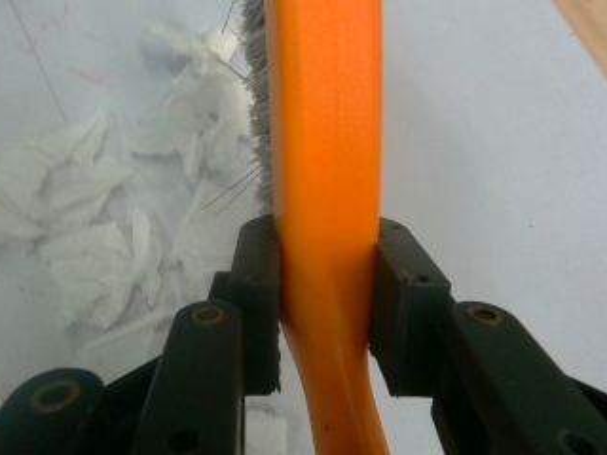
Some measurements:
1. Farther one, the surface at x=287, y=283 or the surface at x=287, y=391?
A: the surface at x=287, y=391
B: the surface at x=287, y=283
A
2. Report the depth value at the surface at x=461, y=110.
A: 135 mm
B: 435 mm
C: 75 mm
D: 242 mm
D
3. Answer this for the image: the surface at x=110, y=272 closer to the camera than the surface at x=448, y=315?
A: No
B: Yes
A
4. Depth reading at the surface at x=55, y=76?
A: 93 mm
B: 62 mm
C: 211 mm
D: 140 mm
C
